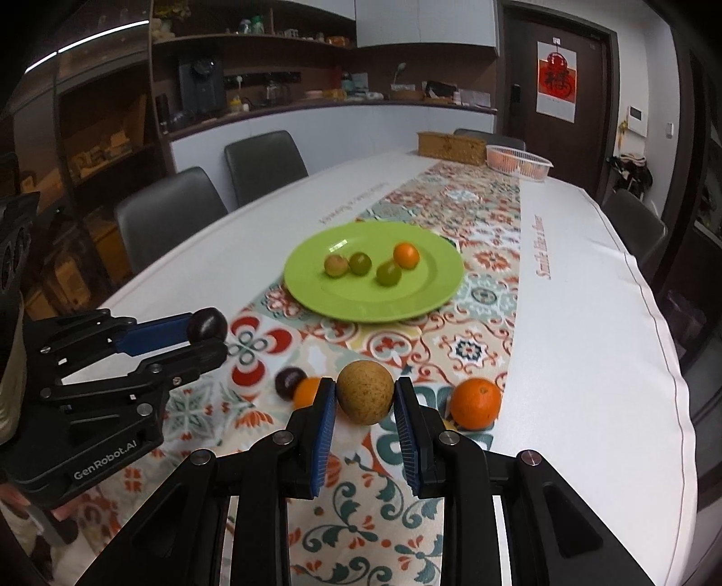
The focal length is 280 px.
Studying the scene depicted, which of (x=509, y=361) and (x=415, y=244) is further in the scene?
(x=415, y=244)

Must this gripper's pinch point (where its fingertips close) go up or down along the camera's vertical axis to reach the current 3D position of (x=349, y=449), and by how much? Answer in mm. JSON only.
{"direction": "down", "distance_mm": 65}

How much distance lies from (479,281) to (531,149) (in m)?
2.215

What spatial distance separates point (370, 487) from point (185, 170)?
40.76 inches

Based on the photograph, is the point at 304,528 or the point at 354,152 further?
the point at 354,152

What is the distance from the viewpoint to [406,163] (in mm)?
830

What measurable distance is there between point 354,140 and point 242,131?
0.891 metres

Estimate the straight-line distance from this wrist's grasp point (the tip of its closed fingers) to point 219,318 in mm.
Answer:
89

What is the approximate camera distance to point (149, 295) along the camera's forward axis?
13.61 inches

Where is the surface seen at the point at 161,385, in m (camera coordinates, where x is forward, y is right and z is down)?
(0.093, -0.088, 0.032)

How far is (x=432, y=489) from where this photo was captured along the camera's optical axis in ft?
0.209

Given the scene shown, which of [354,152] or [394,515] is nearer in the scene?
[394,515]

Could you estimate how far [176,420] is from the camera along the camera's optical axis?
0.643 ft

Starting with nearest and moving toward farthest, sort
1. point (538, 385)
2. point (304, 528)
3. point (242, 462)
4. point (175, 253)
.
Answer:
point (242, 462) → point (304, 528) → point (538, 385) → point (175, 253)

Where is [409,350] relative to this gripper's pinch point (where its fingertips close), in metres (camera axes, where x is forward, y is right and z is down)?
(0.123, 0.039, 0.001)

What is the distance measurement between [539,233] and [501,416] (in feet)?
1.315

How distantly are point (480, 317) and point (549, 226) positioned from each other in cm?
36.9

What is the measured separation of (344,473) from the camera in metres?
0.171

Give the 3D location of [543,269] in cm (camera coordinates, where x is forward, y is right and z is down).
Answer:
(34.9, 26.4, -6.1)

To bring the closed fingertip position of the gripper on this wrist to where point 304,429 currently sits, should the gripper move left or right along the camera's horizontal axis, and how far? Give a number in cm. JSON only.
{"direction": "left", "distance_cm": 2.1}

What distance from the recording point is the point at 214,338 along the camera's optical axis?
13.6 cm

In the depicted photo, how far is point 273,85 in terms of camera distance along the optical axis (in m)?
1.220

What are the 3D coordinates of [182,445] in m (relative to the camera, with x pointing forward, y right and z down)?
(0.179, -0.156, 0.116)

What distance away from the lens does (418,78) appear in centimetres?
157.7

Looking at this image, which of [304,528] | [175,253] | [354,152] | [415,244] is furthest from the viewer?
[354,152]

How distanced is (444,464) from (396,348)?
0.186 meters

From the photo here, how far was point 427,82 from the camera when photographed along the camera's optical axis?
1563mm
